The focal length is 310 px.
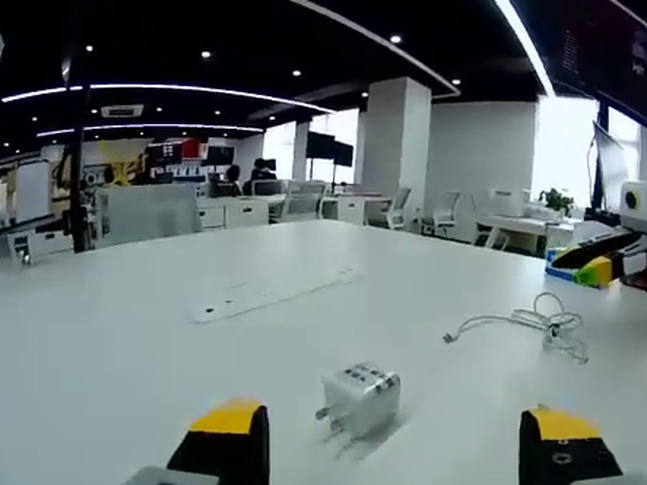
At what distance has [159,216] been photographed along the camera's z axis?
126.8 cm

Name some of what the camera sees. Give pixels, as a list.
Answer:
- table (117, 357)

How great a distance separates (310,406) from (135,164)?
5.259 meters

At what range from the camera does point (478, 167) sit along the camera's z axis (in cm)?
453.9

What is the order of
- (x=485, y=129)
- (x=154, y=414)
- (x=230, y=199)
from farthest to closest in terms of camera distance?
(x=485, y=129)
(x=230, y=199)
(x=154, y=414)

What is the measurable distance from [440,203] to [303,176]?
267.1 centimetres

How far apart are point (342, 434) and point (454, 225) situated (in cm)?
493.3

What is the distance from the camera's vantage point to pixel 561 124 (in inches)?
132.01

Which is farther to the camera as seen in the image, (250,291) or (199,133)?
(199,133)

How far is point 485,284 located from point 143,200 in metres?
1.357

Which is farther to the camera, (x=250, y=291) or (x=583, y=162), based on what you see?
(x=583, y=162)

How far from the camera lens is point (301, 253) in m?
0.662

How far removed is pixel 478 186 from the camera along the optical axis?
4.574 meters

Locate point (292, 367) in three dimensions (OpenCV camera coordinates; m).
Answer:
(-0.030, 0.106, 0.251)

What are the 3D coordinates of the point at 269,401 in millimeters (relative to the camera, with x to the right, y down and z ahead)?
(-45, 115, 206)

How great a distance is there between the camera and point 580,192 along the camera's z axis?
10.737ft

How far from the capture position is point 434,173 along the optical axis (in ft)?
17.076

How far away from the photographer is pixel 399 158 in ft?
13.827
